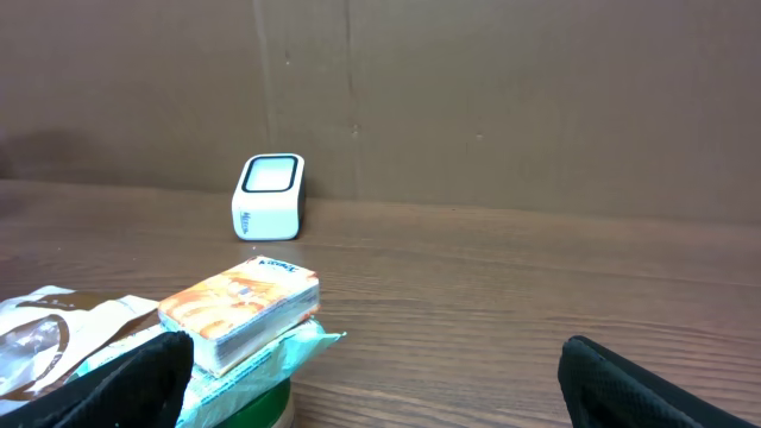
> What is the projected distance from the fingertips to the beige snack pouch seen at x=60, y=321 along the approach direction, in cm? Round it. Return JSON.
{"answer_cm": 20}
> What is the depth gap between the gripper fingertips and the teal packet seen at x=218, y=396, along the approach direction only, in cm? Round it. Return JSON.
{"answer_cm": 6}
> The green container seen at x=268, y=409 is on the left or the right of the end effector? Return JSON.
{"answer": "left"}
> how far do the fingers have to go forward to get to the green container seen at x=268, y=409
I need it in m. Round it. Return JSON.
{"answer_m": 0.08}
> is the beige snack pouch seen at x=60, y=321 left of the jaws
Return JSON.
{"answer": true}
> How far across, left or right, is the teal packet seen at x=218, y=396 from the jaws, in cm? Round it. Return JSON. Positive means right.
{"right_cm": -8}
